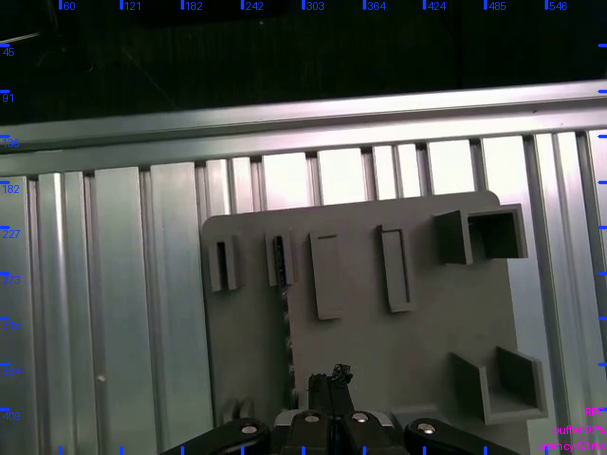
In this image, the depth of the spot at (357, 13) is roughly 43.5 inches.
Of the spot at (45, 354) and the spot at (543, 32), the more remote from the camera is the spot at (543, 32).
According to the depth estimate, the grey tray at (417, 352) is 10.0 inches from the camera.
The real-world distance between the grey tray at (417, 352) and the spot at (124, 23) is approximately 49.3 inches.
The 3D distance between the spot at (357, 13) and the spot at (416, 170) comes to 40.6 inches.
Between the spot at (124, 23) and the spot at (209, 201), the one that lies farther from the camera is the spot at (124, 23).
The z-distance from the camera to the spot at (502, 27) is 43.5 inches.
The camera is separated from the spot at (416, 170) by 10.6 inches.
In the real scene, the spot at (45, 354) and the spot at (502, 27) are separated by 52.8 inches, point to point.
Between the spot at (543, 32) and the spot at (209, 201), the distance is 50.7 inches.
